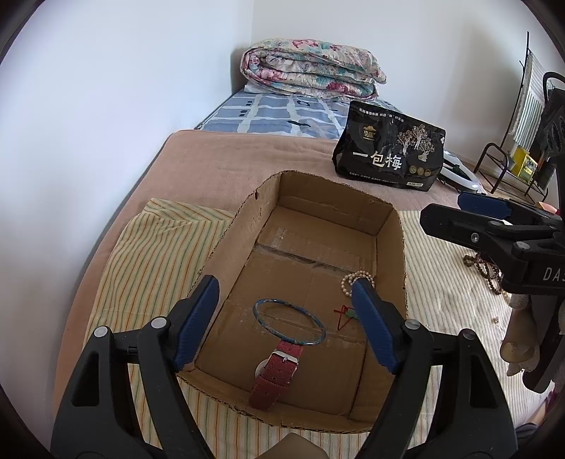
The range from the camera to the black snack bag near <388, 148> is 37 cm.
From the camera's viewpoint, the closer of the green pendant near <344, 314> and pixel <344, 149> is the green pendant near <344, 314>.
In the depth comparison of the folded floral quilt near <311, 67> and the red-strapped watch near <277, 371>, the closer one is the red-strapped watch.
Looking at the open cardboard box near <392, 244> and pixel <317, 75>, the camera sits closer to the open cardboard box near <392, 244>.
